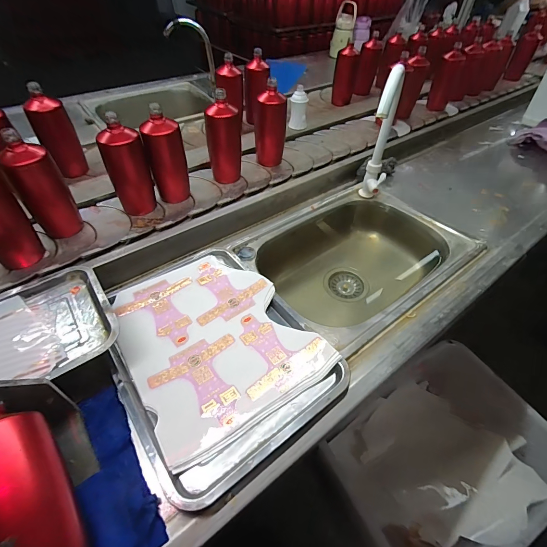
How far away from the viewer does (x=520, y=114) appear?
1.236 m

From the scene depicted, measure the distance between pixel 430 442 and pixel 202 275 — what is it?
772 mm

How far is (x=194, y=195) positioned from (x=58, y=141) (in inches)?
13.71

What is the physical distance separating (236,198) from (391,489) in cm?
83.9

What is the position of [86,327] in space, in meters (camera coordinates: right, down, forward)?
(-0.287, 0.083, 0.482)

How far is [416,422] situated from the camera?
905mm

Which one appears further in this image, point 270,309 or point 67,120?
point 67,120

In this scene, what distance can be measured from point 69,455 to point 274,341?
0.309m

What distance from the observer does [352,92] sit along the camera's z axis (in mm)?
1225

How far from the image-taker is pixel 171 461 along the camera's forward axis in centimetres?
38.4

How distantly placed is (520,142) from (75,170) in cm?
138.4

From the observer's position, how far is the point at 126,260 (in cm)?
62.5

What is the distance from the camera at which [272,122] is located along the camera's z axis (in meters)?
0.821

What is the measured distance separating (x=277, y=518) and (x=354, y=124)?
4.083ft

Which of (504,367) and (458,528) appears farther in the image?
(504,367)

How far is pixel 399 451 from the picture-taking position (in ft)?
2.851

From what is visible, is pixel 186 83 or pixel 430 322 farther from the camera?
pixel 186 83

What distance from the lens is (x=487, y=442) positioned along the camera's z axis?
819 mm

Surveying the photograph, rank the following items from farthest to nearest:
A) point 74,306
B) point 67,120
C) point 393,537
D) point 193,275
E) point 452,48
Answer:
point 452,48 > point 393,537 > point 67,120 > point 193,275 > point 74,306

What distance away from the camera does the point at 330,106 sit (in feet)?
4.031

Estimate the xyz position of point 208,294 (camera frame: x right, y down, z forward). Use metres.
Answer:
(-0.119, 0.038, 0.576)

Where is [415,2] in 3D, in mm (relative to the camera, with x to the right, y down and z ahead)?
(826, -1574, 1825)

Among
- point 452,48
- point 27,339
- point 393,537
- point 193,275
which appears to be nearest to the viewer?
point 27,339
